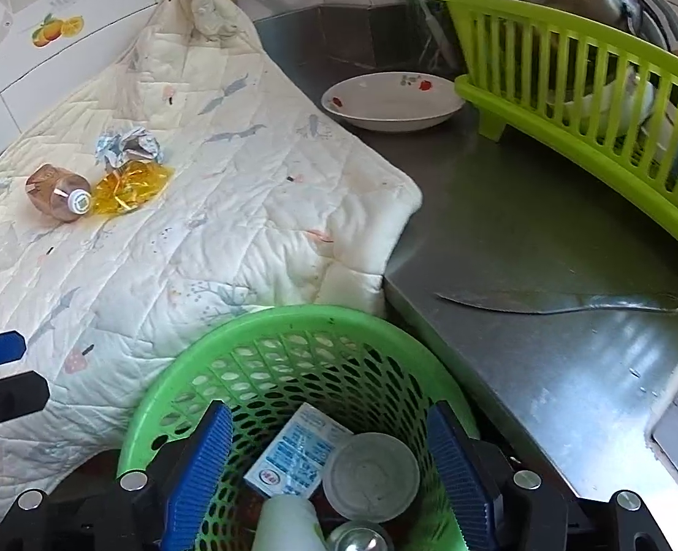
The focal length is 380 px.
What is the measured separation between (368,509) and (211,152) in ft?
1.461

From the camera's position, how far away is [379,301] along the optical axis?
291 millimetres

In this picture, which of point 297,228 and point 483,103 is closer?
point 297,228

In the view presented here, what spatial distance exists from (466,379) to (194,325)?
0.211 m

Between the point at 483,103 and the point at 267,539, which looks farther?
the point at 483,103

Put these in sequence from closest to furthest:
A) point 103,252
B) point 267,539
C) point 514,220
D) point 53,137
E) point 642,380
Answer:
point 642,380, point 267,539, point 514,220, point 103,252, point 53,137

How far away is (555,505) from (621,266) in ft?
0.918

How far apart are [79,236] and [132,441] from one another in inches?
10.95

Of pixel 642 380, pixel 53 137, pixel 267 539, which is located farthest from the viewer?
pixel 53 137

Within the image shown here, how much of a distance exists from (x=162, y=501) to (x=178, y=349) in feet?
0.809

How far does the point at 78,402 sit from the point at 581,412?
15.25 inches

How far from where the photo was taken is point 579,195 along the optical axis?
317 mm

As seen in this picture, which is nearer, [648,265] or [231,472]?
[648,265]

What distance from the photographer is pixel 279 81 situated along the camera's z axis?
488 millimetres

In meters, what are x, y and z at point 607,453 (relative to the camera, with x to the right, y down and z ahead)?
(0.163, 0.101, 0.165)

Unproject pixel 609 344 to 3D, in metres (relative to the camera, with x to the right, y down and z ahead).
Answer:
(0.191, 0.043, 0.212)

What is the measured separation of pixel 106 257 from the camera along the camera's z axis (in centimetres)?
34.0

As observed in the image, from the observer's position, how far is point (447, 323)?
0.246m

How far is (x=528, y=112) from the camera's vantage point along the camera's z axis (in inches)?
12.24

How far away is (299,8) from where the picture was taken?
627mm

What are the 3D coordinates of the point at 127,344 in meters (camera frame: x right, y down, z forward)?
(-0.172, 0.053, 0.268)

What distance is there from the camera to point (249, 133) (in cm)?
45.1

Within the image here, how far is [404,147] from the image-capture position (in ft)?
1.319
